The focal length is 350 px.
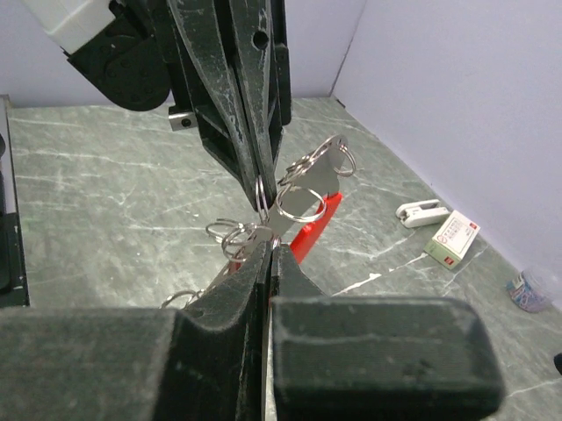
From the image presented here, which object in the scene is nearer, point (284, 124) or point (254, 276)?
point (254, 276)

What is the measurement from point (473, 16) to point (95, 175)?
0.70m

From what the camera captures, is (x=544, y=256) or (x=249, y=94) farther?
(x=544, y=256)

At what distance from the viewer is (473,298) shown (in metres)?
0.54

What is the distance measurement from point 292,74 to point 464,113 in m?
0.41

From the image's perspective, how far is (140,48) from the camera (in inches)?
9.51

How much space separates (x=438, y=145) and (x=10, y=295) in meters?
0.75

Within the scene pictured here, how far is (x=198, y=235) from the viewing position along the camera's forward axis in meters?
0.49

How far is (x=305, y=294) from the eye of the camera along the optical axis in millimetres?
86

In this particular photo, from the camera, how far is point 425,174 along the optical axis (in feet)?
2.50

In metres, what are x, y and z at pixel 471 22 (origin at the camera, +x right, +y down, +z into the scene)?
(0.336, -0.341, 0.625)

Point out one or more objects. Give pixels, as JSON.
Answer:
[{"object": "red oblong fob", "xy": [311, 229]}]

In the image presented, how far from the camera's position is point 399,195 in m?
0.69

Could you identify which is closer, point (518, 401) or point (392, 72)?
point (518, 401)

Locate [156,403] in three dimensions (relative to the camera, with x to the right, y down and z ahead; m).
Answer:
(-0.011, 0.017, 0.030)

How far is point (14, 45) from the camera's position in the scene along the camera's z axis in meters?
0.53

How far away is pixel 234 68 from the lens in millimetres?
169

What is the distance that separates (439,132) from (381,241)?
0.998 feet
